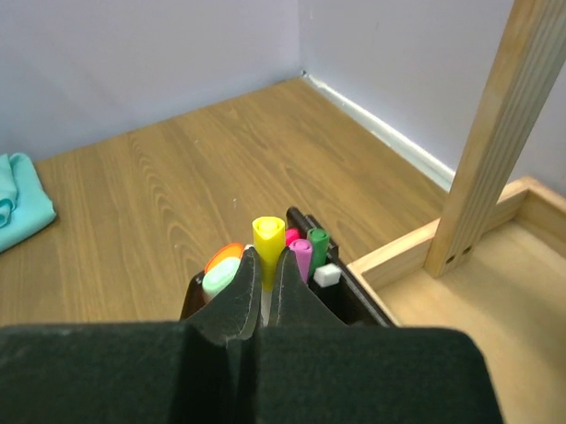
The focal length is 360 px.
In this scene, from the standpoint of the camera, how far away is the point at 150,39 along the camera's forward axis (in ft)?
1.895

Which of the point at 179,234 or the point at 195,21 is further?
the point at 195,21

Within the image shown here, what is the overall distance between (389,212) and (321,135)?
179 millimetres

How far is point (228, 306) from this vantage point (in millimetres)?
90

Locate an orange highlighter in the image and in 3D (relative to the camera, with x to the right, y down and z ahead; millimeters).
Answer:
(223, 253), at (-33, 24, 204)

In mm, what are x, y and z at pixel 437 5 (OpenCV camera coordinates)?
(173, -231, 398)

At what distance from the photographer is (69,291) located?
384mm

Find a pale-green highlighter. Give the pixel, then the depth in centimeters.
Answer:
(219,274), 18.1 centimeters

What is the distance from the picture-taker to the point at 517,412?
10.49 inches

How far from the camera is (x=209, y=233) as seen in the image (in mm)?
426

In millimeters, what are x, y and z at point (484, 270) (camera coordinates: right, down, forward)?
(199, 58, 352)

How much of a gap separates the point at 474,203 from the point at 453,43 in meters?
0.221

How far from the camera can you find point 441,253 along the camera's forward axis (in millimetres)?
326

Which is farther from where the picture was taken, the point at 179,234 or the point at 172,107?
the point at 172,107

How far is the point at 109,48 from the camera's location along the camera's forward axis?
558mm

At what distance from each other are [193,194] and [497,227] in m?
0.363

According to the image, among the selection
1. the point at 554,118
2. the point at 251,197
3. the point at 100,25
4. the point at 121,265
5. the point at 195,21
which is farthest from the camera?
the point at 195,21

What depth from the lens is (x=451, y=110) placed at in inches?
17.28

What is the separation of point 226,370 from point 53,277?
0.430 m

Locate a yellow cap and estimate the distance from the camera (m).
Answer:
(268, 238), 0.132 m
